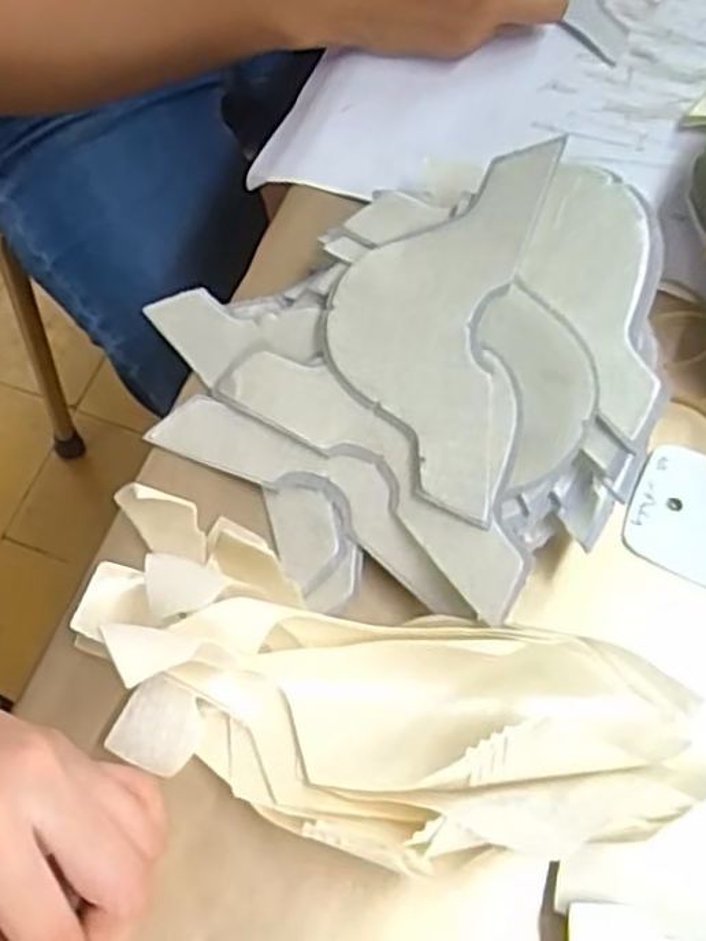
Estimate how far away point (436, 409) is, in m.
0.338
